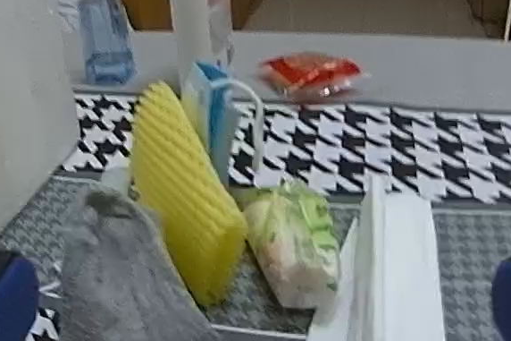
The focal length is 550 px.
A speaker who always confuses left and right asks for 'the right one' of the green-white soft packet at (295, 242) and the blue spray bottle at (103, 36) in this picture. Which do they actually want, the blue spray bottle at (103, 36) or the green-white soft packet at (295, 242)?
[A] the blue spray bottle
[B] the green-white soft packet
[A] the blue spray bottle
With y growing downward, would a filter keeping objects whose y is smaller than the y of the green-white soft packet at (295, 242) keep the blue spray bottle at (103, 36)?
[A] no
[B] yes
[B] yes
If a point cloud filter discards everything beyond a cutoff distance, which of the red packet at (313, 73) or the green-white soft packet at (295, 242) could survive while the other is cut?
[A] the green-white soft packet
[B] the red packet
[A] the green-white soft packet
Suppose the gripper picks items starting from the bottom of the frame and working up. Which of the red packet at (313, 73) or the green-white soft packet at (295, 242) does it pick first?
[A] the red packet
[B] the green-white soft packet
[B] the green-white soft packet
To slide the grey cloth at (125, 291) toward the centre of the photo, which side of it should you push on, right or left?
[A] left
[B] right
[A] left
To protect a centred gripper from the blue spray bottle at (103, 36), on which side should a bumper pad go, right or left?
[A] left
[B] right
[A] left
